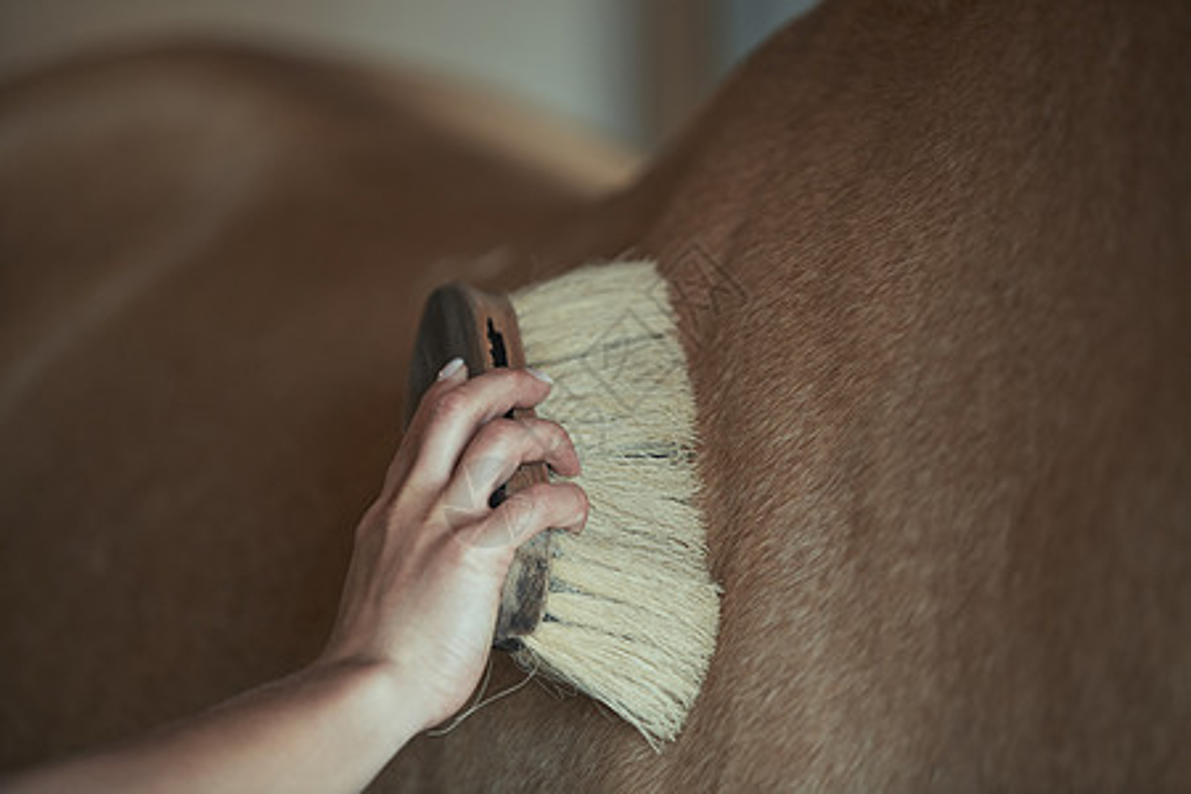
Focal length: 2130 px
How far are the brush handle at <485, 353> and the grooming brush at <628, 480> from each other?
89 mm
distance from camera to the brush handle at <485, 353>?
990 mm
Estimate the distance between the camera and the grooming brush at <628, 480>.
982 mm
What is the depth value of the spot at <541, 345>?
1050 mm
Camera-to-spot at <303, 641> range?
1199 mm
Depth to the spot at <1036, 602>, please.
817 mm
